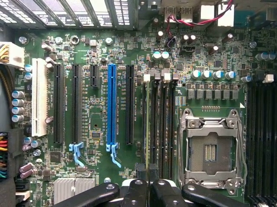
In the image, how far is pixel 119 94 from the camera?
20.0 cm

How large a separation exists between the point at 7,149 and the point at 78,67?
113mm

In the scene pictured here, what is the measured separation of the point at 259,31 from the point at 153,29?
0.421ft

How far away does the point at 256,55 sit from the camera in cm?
20.2

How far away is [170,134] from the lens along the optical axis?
199 mm

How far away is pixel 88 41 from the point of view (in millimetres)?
198

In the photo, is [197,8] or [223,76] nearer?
[197,8]

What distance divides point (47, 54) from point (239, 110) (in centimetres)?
23.7

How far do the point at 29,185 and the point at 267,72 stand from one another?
31.4cm

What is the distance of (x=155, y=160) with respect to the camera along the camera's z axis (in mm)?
198

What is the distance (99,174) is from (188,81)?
152mm

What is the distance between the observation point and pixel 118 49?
20.0 cm

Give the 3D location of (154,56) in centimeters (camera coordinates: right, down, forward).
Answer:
(1.8, -5.5, 19.2)

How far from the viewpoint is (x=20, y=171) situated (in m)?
0.19

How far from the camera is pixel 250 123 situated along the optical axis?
7.88 inches

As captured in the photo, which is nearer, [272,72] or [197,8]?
[197,8]

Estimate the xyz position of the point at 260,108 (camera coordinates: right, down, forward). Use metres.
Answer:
(0.145, 0.004, 0.200)

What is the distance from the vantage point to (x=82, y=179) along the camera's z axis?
196 millimetres

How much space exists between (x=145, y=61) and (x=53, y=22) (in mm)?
110

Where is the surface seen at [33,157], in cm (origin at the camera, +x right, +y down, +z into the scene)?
(-12.3, 6.1, 19.9)
